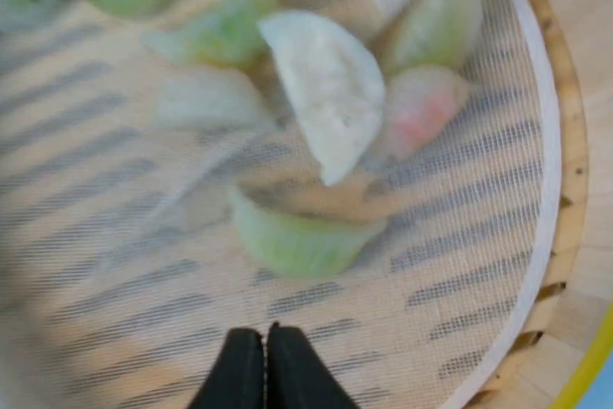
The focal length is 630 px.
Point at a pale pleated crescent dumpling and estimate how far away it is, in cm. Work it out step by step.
Location: (328, 70)
Opposite edges: (304, 11), (363, 154)
Size in pixels = √((363 - 304)² + (154 - 11)²) = 155 px
Real size ≈ 5.4 cm
Depth = focal length × real size / size in pixels = 630 × 5.4 / 155 = 21.9 cm
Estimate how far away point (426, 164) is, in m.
0.23
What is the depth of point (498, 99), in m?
0.23
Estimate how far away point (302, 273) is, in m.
0.25
